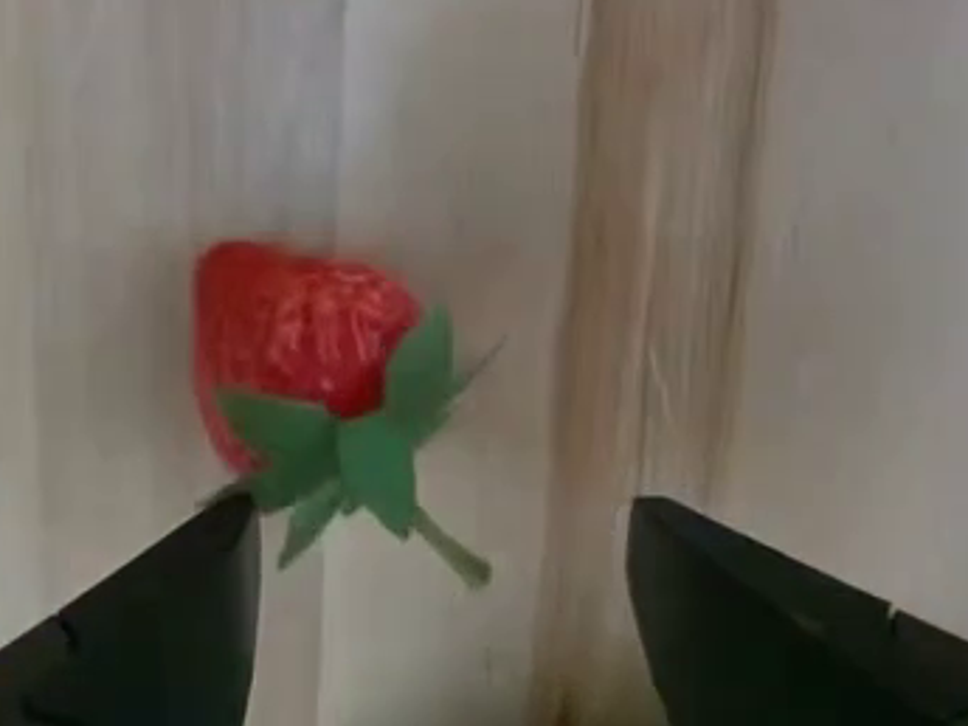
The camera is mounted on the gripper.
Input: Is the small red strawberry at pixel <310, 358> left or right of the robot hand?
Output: Left
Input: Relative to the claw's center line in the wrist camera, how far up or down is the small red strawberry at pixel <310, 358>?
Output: Up by 18 mm
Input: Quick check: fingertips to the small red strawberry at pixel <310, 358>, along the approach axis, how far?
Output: ~9 mm
